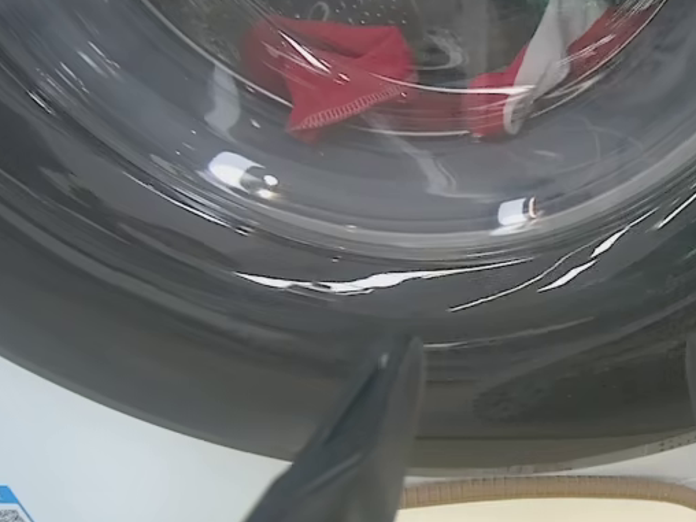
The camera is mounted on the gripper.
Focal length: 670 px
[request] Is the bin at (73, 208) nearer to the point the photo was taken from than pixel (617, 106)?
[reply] I can't tell, because I don't see any bin.
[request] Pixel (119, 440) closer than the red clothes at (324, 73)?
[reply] No
